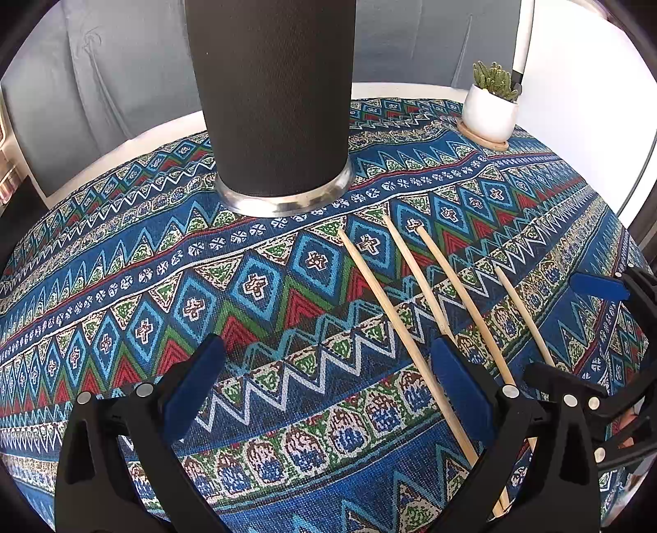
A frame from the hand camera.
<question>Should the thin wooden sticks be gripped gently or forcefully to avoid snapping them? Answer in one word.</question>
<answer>Gently</answer>
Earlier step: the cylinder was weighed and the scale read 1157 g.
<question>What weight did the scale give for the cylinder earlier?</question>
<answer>1157 g</answer>
<question>In three-dimensional space, how far apart are the sticks seen at (386, 303) and the holder seen at (272, 94), in centimetres?</question>
<answer>12.6 centimeters.</answer>
<question>The sticks seen at (386, 303) are how far from the camera, in centimetres?</question>
<answer>12.8 centimeters.</answer>
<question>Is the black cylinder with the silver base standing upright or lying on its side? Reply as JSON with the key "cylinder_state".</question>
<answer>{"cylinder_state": "upright"}</answer>
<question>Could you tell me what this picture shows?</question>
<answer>Black gripper jaws with blue pads reach over a round table with a patterned blue cloth, where thin wooden sticks lie near a black cylinder and a small potted plant.</answer>
